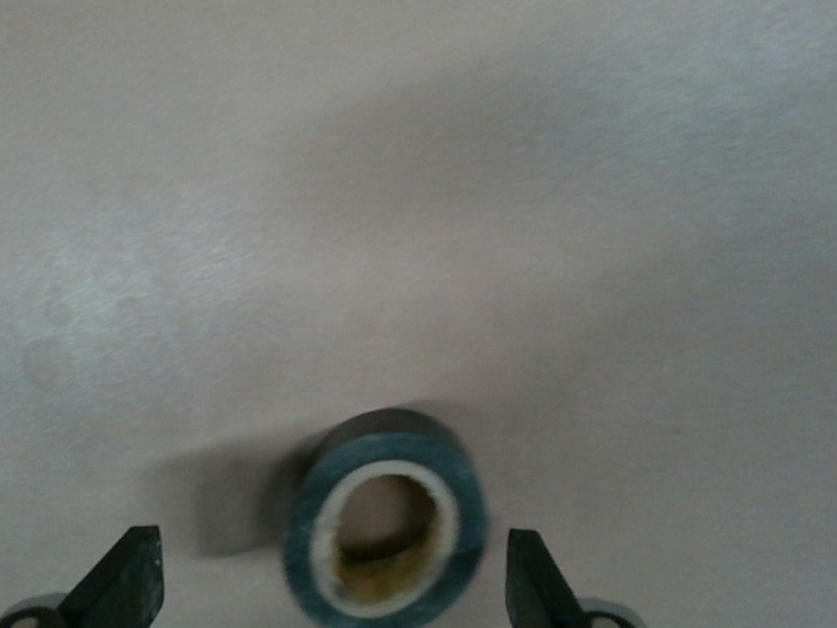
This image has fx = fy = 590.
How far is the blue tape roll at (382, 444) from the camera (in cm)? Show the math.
Real span ≈ 4.6 cm
Edges: (298, 495), (479, 560)
Span in pixels = √((479 − 298)² + (560 − 495)²) = 192 px
Depth = focal length × real span / span in pixels = 590 × 4.6 / 192 = 14.1 cm
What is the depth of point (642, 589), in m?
0.157
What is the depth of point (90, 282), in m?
0.146
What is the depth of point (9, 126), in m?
0.139
